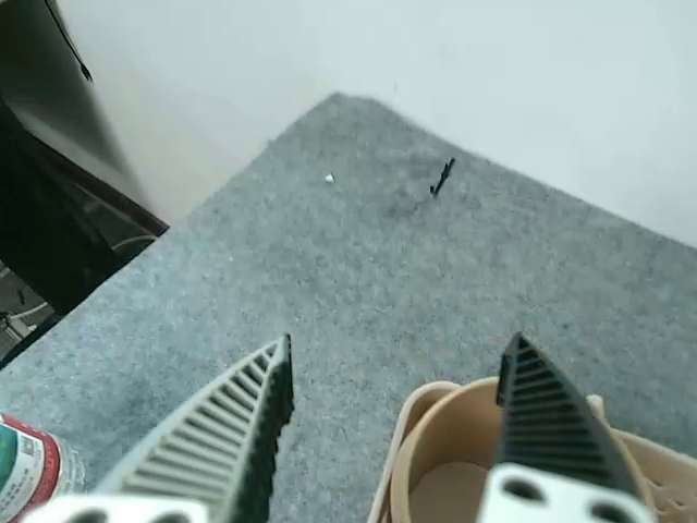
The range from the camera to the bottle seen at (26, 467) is 272 mm.
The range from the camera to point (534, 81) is 408 mm.
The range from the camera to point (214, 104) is 708 mm.
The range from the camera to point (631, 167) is 399 mm.
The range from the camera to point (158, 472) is 83 mm.
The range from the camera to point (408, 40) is 460 mm.
